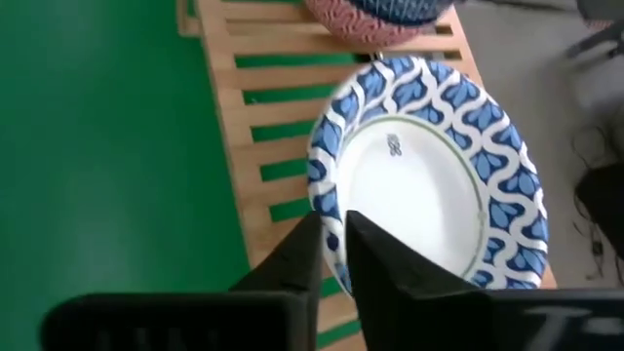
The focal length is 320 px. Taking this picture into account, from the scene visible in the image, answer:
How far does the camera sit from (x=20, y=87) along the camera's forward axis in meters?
0.315

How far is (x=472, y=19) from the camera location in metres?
1.997

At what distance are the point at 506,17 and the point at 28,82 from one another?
2.614 meters

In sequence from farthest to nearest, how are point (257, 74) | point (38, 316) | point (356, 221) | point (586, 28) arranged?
point (586, 28) > point (38, 316) > point (257, 74) > point (356, 221)

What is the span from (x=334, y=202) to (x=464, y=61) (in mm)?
231

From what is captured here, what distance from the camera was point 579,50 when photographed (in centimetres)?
235.4

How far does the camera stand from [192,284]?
12.91 inches

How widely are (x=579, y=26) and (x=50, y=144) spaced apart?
3361 mm

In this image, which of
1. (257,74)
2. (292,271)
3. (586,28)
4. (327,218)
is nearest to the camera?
(292,271)

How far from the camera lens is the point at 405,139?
251 mm

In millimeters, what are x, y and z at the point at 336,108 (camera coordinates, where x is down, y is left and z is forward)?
(-37, -15, 181)

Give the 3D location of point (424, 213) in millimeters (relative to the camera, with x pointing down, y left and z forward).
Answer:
(29, -86, 239)

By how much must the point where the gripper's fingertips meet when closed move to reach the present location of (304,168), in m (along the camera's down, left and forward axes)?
(-0.023, 0.015, 0.116)

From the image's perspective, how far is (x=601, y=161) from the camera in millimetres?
2099

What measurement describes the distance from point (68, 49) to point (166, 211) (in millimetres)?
205

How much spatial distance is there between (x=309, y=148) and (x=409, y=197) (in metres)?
0.102

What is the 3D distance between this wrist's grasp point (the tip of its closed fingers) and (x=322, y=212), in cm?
5.4

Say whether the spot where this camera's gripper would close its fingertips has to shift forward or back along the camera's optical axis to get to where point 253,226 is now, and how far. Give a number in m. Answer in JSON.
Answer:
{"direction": "forward", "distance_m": 0.090}

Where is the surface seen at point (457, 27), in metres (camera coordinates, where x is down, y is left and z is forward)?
(-0.147, -0.147, 0.316)

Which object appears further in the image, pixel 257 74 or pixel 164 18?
pixel 164 18

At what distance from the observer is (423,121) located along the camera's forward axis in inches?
9.96

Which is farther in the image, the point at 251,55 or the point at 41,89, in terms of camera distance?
the point at 41,89

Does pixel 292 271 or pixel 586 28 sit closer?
pixel 292 271

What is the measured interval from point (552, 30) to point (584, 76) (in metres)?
0.408

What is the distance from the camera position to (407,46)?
282 mm

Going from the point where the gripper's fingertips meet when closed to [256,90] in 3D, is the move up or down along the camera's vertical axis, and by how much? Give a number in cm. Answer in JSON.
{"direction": "up", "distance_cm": 7.7}

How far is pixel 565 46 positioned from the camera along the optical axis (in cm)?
230.2
